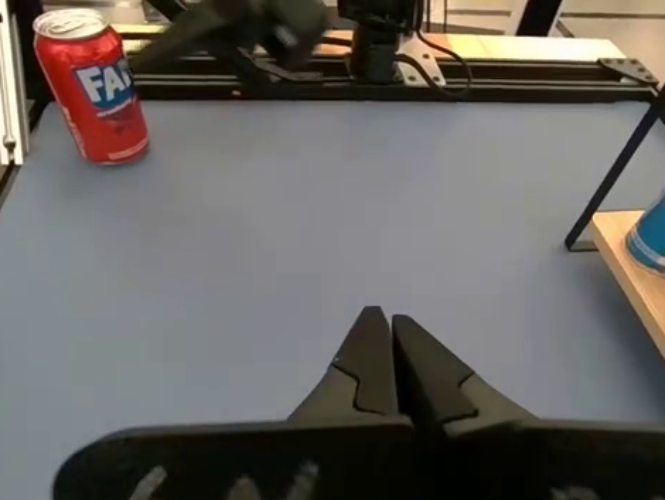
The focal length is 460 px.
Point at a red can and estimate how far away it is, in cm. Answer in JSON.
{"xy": [78, 43], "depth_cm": 35.5}
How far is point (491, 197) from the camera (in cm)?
46.6
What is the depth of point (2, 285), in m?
0.352
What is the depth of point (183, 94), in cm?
52.1
